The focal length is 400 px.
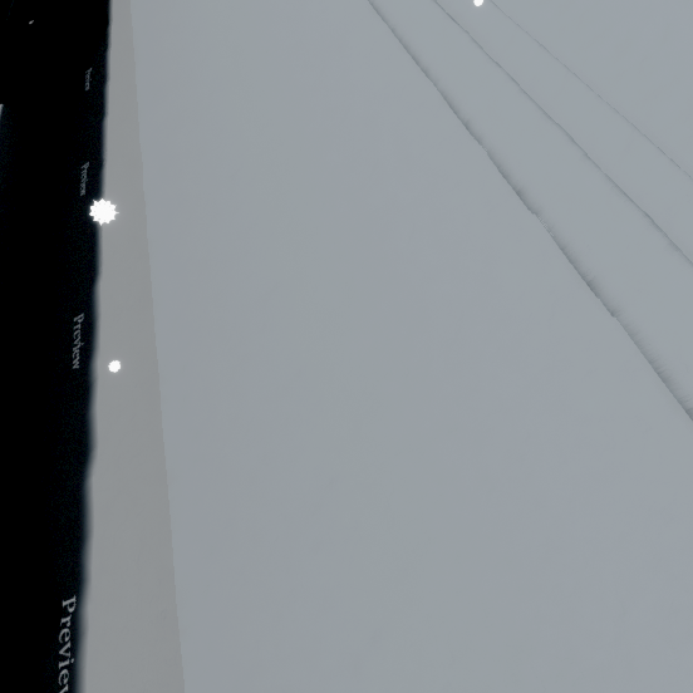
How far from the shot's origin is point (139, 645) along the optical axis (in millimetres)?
2646

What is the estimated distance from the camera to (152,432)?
10.5ft

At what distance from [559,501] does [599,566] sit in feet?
0.78

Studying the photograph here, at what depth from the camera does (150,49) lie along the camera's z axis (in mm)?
4688

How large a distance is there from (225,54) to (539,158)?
11.2 feet

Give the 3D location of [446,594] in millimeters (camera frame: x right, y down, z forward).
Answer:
(403, 996, 1658)

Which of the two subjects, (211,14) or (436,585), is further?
(211,14)

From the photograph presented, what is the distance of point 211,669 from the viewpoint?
1.94 meters

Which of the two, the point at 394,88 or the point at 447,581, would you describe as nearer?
the point at 447,581

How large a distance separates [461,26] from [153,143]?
2917mm

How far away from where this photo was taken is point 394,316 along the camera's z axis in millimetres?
2169

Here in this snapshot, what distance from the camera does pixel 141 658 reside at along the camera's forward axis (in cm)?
262

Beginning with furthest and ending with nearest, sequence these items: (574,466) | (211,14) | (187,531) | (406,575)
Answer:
(211,14) → (187,531) → (406,575) → (574,466)

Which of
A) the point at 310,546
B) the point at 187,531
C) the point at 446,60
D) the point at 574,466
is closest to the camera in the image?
the point at 574,466

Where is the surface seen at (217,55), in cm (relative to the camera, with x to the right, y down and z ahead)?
(-129, -292, 393)

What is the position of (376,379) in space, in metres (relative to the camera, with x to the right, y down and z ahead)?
(0.15, 0.17, 2.10)

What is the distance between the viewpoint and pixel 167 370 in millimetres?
2719

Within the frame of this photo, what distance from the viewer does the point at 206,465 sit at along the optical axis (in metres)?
2.33

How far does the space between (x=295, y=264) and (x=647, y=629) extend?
7.67 ft

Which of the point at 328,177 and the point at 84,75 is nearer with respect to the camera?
the point at 328,177

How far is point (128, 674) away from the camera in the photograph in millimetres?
2611

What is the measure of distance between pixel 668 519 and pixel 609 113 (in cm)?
215

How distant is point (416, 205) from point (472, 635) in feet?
6.88
